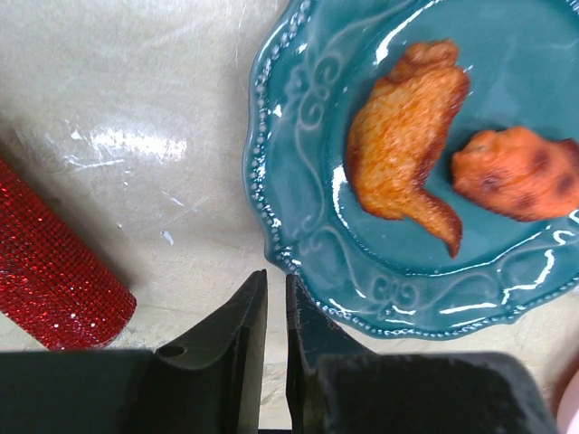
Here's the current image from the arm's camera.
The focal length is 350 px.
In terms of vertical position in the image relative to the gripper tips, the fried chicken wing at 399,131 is further up.
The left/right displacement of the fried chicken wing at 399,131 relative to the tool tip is 5.3 cm right.
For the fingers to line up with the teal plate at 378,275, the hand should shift 5.5 cm right.
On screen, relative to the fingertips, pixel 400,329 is lower.
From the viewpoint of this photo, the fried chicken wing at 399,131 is 14.9 cm away.
